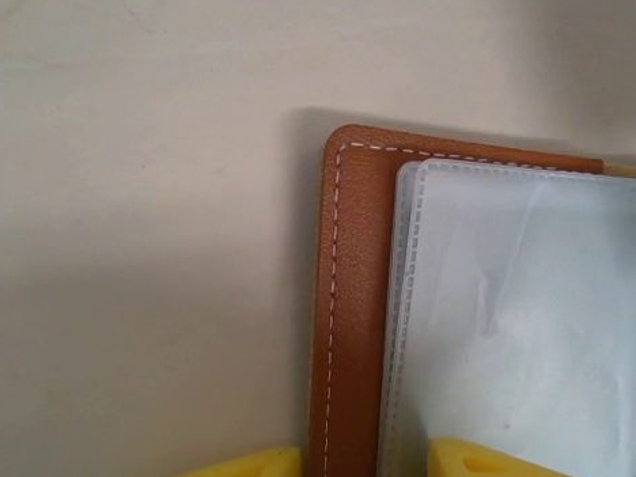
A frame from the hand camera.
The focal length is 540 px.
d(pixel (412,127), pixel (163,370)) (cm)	6
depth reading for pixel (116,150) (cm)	8
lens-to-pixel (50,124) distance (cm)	8
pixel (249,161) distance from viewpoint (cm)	9
